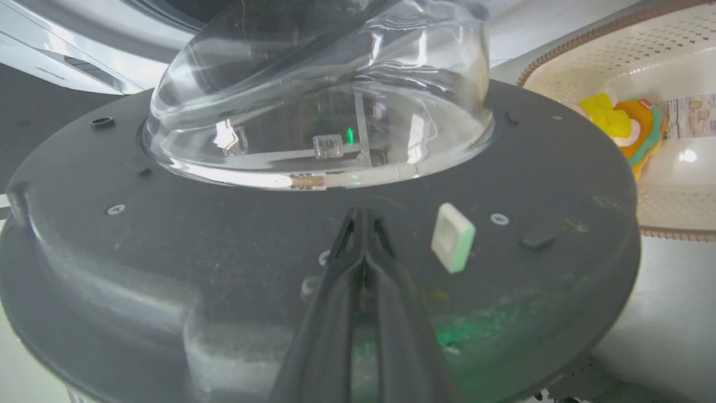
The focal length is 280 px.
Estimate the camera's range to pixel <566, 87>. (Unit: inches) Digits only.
16.4
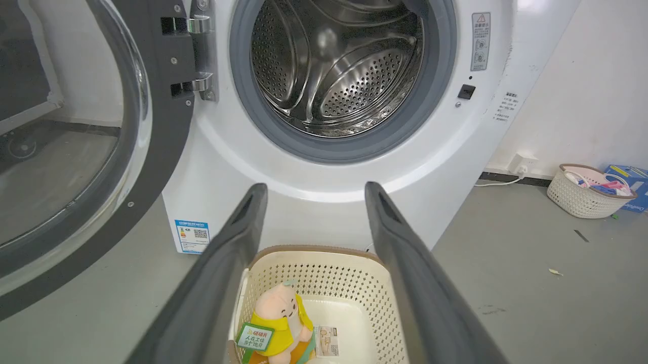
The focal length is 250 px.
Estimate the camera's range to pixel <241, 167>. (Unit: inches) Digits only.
17.6
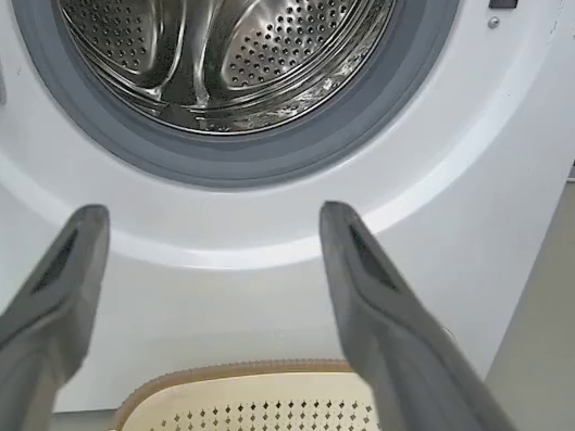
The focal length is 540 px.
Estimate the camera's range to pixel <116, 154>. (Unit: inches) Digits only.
17.1
